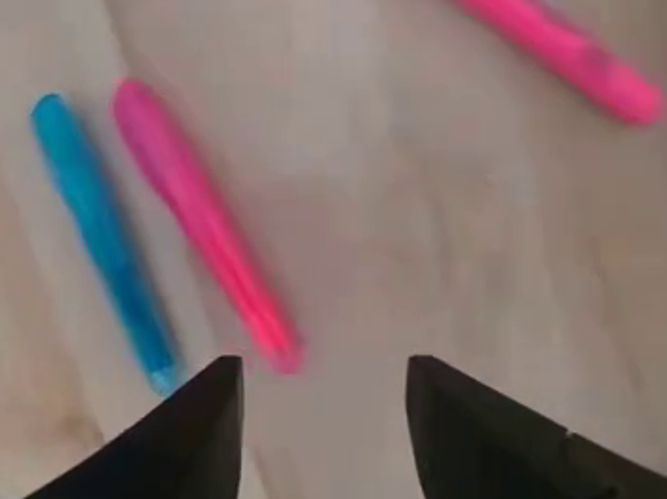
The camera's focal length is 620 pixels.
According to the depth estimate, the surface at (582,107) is 15.4 centimetres from the camera.
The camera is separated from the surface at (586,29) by 15.0 centimetres.
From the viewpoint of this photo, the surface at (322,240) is 16.5 centimetres away.
